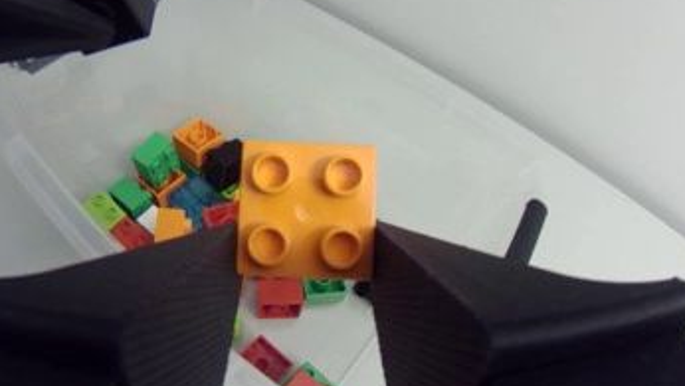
### How far is pixel [672, 216] located from the orange brick at [305, 204]?
1. 281.2 centimetres
2. 129.1 centimetres
3. 27.2 centimetres
4. 59.2 centimetres
4

### Estimate how far from the lens the orange brick at [305, 204] is.
1. 9.5 centimetres
2. 6.4 centimetres
1

### how far is it pixel [551, 173] to pixel [596, 173]
1. 3.1 centimetres
2. 5.4 centimetres
3. 9.2 centimetres
4. 1.8 centimetres
3

### What's the range from the camera to pixel [642, 198]?
1. 49.8 centimetres
2. 72.1 centimetres
3. 104.5 centimetres
1

### distance from camera to pixel [596, 173]?
1. 82.8 centimetres
2. 132.7 centimetres
3. 212.6 centimetres
4. 51.7 centimetres
4

### Estimate depth: pixel [672, 216].
1. 24.3 centimetres
2. 191.5 centimetres
3. 48.3 centimetres
4. 96.2 centimetres
3

### Say how far pixel [179, 264] is from pixel [642, 198].
1. 19.2 centimetres
2. 34.0 centimetres
3. 60.1 centimetres
3

### Find the distance between pixel [497, 64] and pixel [333, 351].
1. 123.2 centimetres
2. 37.8 centimetres
3. 68.3 centimetres
4. 222.4 centimetres
2

